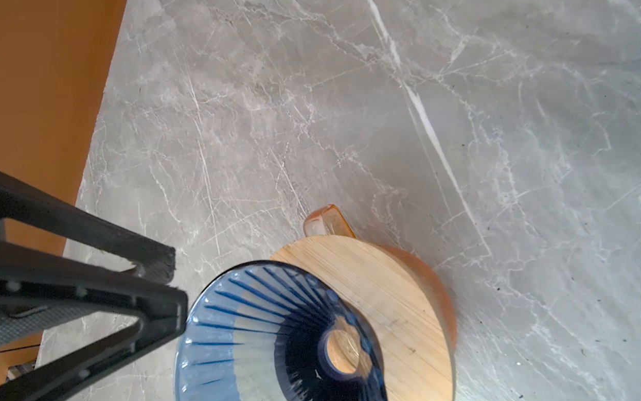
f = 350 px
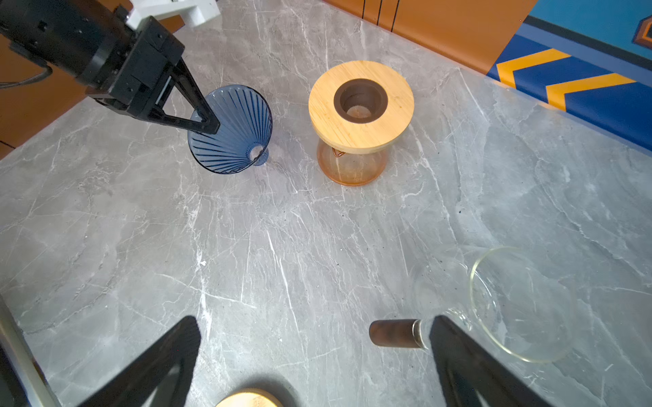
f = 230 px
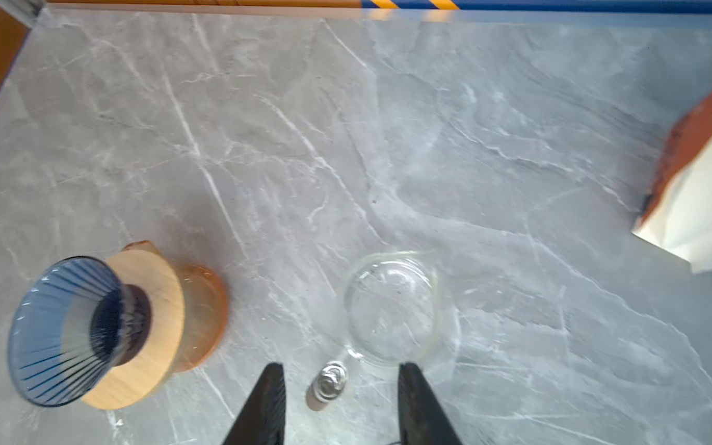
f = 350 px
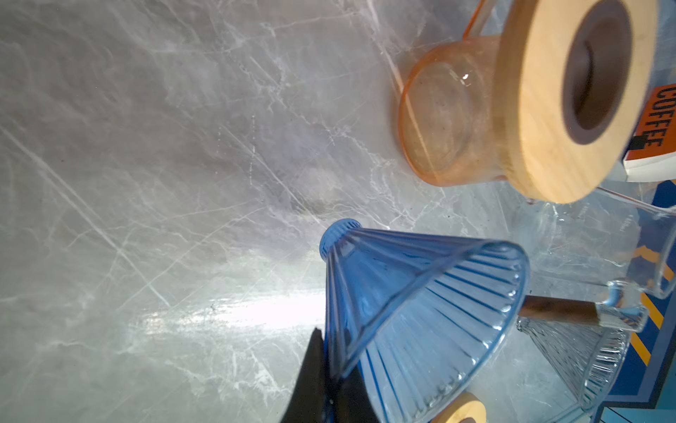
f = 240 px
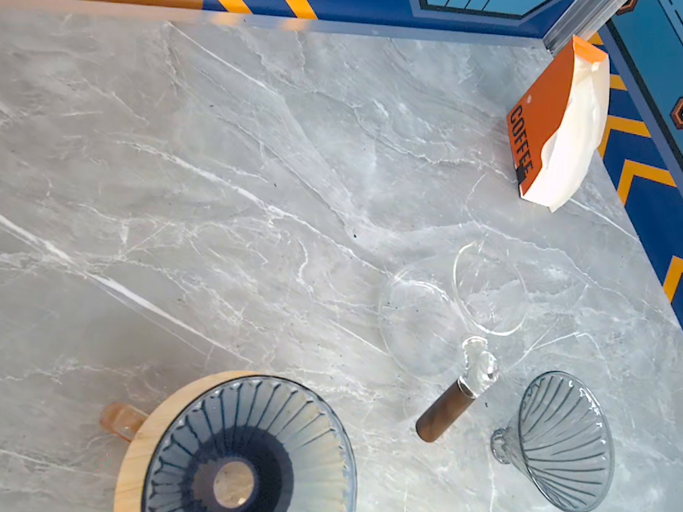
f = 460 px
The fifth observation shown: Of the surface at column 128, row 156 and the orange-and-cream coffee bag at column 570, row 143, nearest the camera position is the surface at column 128, row 156.
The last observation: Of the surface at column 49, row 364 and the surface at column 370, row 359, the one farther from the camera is the surface at column 370, row 359.
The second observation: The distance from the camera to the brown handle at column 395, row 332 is 20.3cm.
